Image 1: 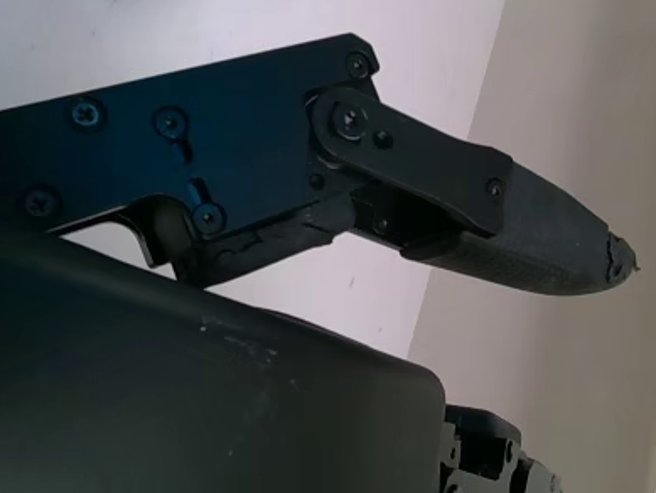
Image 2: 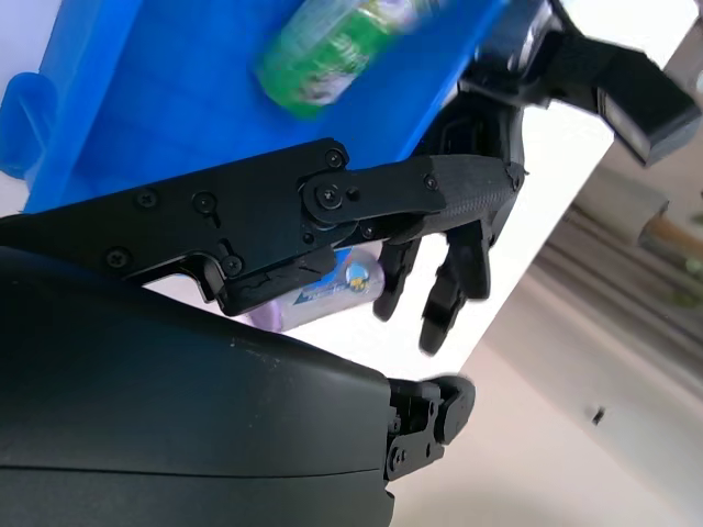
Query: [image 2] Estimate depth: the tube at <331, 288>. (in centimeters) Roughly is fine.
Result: 29 cm
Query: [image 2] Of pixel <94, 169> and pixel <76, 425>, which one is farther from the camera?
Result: pixel <94, 169>
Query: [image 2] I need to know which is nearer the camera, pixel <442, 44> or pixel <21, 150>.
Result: pixel <21, 150>
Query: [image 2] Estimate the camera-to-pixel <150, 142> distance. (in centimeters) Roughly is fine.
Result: 22 cm
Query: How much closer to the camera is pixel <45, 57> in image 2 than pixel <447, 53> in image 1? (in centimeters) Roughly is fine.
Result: 36 cm
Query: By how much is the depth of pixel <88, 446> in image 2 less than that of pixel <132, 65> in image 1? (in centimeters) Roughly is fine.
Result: 22 cm
